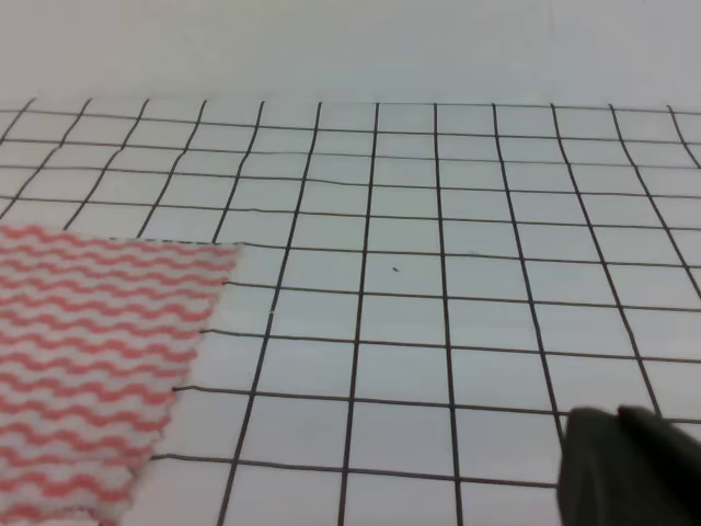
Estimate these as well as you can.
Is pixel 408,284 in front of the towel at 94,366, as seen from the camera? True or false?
false
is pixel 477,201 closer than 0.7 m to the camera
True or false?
true
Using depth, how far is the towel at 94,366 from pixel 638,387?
0.263 m
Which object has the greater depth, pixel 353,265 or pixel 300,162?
pixel 300,162
